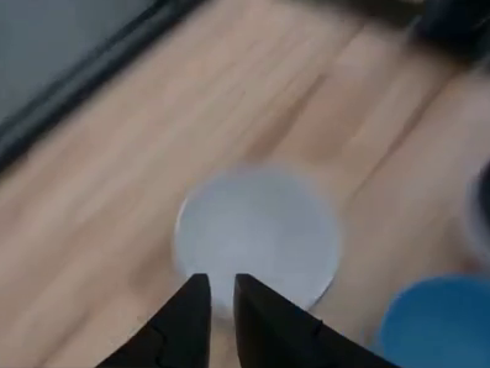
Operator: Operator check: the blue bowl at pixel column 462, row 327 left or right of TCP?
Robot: Right
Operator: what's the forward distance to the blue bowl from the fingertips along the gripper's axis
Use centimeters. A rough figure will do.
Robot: 23 centimeters
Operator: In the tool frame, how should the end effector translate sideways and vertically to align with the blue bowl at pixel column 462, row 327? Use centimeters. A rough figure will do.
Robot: Right: 25 centimeters / down: 16 centimeters
